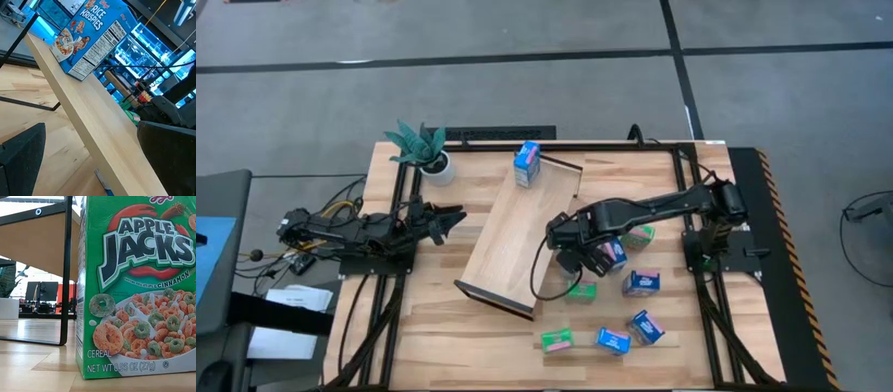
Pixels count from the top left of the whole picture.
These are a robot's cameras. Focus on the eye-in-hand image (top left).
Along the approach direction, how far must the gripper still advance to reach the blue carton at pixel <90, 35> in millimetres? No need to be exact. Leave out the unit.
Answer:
165
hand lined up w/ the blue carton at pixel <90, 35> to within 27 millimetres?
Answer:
no
